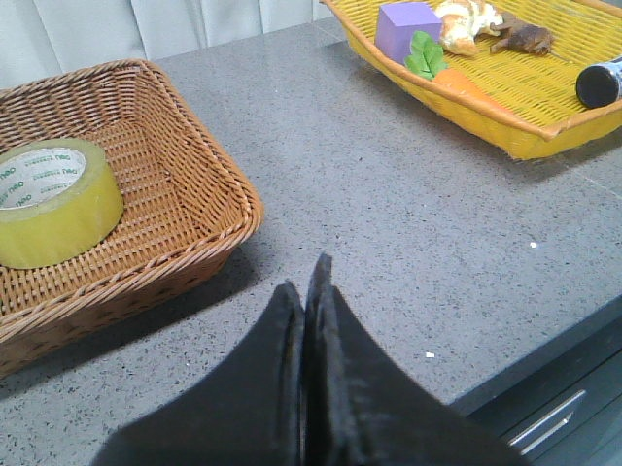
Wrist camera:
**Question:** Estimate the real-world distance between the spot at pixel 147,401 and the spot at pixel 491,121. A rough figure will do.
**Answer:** The vector from the spot at pixel 147,401 to the spot at pixel 491,121 has a length of 351 mm.

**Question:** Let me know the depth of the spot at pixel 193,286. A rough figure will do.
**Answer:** The camera is separated from the spot at pixel 193,286 by 363 mm.

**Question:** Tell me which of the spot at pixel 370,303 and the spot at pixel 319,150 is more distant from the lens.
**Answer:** When the spot at pixel 370,303 and the spot at pixel 319,150 are compared by camera distance, the farther is the spot at pixel 319,150.

